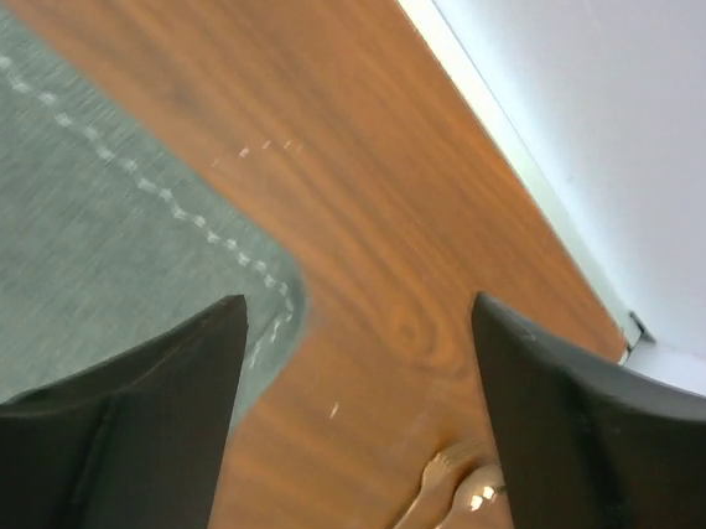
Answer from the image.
> how much left or right till im lined up with the fork at <450, 460>
Measure in millimeters.
right: 75mm
> How far forward of the tool tip is the fork at <450, 460>, along the tool axis? Measure in millimeters.
41mm
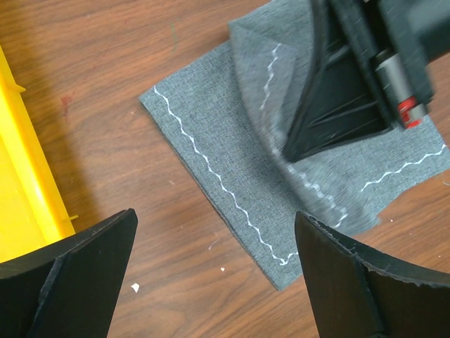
> how much left or right till im lined up with the cloth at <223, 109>
Measure in millimeters.
right: 3mm
> How far forward of the tool tip is the cloth, along the tool axis? Measure in millimeters.
158mm
